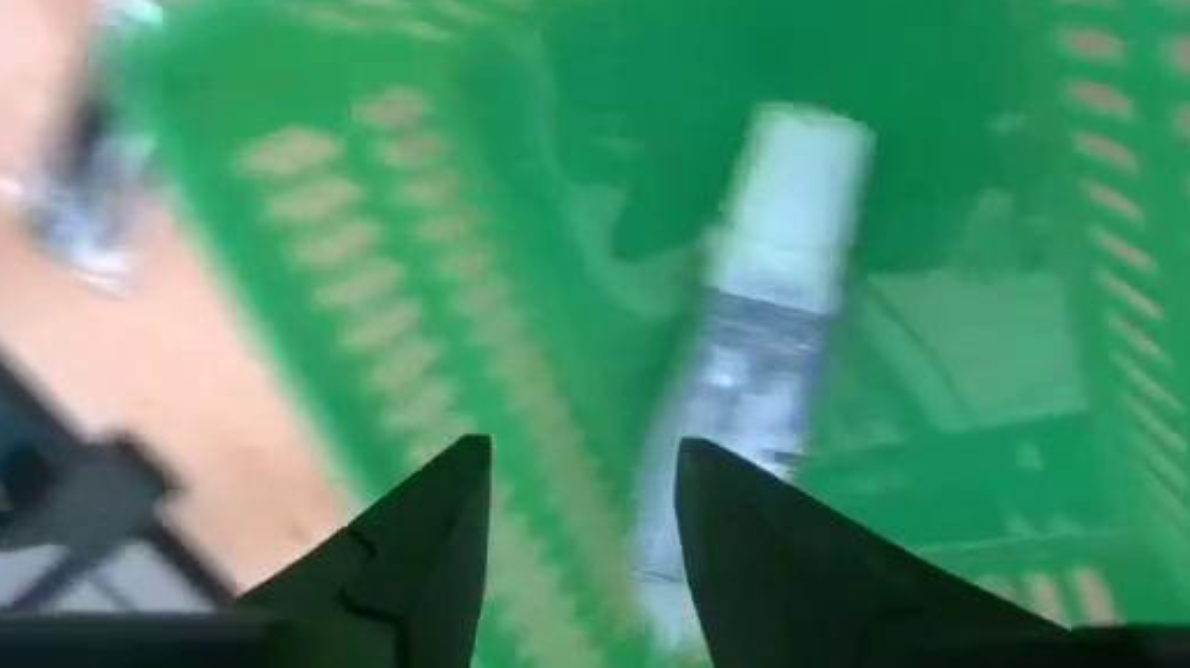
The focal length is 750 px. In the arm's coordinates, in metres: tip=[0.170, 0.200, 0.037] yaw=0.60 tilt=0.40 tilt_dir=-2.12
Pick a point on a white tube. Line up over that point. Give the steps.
White tube: pixel (766, 311)
Spot straight below the gripper: (661, 334)
Gap right in the picture ≈ 0.019 m
Gap up in the picture ≈ 0.016 m
Picture right, in the arm's axes = (cos(yaw), sin(yaw)) = (cos(0.60), sin(0.60)) = (0.825, 0.565)
Picture up, in the arm's axes = (-sin(yaw), cos(yaw)) = (-0.565, 0.825)
Move = gap right · picture right + gap up · picture up = 0.019 · (0.825, 0.565) + 0.016 · (-0.565, 0.825) = (0.007, 0.024) m
Target = tip + move = (0.170, 0.200) + (0.007, 0.024) = (0.177, 0.224) m
Length of the move = √(0.007² + 0.024²) = 0.025 m
Already lined up (within 0.02 m)? 0.025 ≥ 0.02, so no
